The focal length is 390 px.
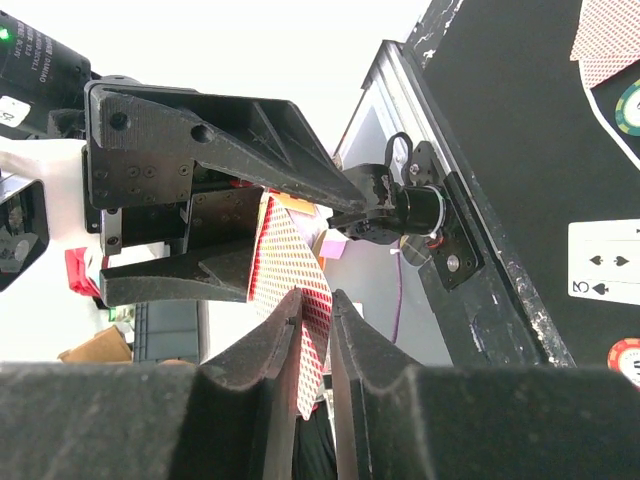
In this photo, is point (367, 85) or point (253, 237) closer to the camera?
point (253, 237)

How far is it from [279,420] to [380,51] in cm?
68.8

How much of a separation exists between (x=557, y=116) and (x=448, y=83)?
0.174 m

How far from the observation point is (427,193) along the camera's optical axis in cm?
47.7

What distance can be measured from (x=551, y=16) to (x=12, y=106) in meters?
0.427

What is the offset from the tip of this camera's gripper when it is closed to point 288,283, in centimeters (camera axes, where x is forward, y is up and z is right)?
(1.2, 0.4, -1.2)

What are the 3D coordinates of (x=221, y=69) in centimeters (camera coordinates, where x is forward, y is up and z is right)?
(61.9, 27.7, -15.7)

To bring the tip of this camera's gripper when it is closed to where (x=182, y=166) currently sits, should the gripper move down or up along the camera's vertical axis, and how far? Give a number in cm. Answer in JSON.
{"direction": "up", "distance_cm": 6.0}

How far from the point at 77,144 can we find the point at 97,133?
33 millimetres

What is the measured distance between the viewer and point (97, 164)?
17.8 cm

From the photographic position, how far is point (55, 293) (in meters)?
2.287

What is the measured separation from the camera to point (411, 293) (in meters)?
0.567

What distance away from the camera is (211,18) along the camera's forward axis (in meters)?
0.548

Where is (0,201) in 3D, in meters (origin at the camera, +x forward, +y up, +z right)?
(0.159, 0.017, -0.132)

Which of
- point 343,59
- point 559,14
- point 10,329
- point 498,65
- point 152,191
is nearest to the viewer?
point 152,191

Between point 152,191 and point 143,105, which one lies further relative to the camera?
point 152,191

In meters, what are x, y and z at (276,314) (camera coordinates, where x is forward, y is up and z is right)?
(0.112, -0.020, -0.013)

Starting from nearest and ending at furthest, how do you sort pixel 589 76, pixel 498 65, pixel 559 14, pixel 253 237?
pixel 253 237, pixel 589 76, pixel 559 14, pixel 498 65

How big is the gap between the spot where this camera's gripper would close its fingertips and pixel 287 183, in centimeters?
5.8

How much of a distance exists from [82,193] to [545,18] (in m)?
0.414

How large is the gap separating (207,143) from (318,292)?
0.087 meters

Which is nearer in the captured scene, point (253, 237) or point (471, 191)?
point (253, 237)

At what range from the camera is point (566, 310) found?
0.341 metres

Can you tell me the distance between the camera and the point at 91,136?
0.169 m

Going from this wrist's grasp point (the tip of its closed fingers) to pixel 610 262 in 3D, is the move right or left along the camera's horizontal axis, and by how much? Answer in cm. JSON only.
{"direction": "right", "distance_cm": 23.1}

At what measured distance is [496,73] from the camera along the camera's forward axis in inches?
16.44

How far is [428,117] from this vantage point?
1.747ft
